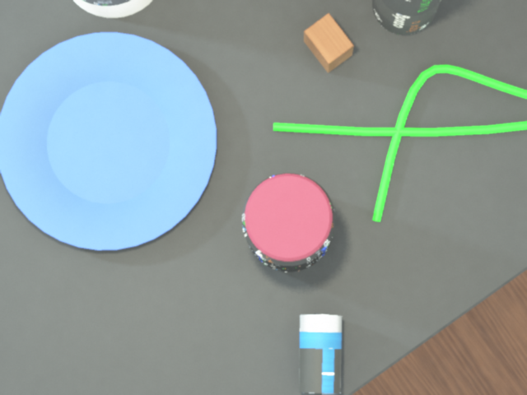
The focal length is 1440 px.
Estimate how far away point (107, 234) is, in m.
1.151
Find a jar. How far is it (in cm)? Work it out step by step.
Position in the image: (288, 221)
Opposite edges: (242, 222), (334, 222)
Size in pixels = 334 − 242 = 92 px
True size ≈ 6.8 cm
Distance = focal length × true size ÷ size in pixels = 1440 × 6.8 ÷ 92 = 106.4 cm
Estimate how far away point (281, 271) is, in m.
1.157
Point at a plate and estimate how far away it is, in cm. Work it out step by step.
Position in the image: (106, 141)
Opposite edges: (108, 32), (108, 249)
Size in pixels = 249 − 32 = 217 px
True size ≈ 17.7 cm
Distance = focal length × true size ÷ size in pixels = 1440 × 17.7 ÷ 217 = 117.5 cm
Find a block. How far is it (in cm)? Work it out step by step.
Position in the image: (328, 43)
Opposite edges: (314, 24), (342, 61)
Size in pixels = √((342 − 314)² + (61 − 24)²) = 46 px
True size ≈ 3.8 cm
Distance = focal length × true size ÷ size in pixels = 1440 × 3.8 ÷ 46 = 119.0 cm
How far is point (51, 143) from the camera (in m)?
1.169
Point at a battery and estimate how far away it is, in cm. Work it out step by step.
Position in the image: (320, 354)
Opposite edges: (300, 353), (340, 353)
Size in pixels = 340 − 300 = 40 px
True size ≈ 3.2 cm
Distance = focal length × true size ÷ size in pixels = 1440 × 3.2 ÷ 40 = 115.2 cm
